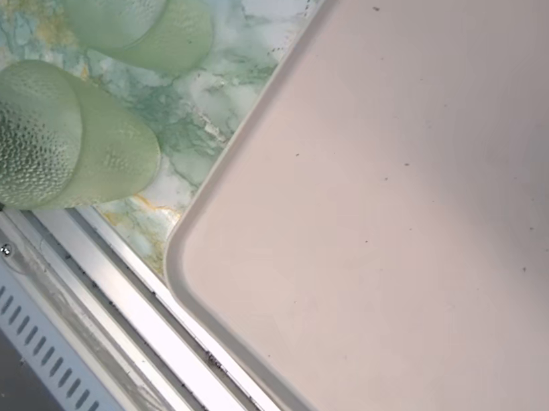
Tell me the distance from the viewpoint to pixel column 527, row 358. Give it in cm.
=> 26 cm
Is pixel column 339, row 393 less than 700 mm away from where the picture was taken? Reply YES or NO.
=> YES
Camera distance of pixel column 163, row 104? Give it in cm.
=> 33 cm
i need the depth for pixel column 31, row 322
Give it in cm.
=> 36 cm
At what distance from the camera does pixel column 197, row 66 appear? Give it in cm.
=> 33 cm
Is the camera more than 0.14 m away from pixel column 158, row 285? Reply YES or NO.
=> YES
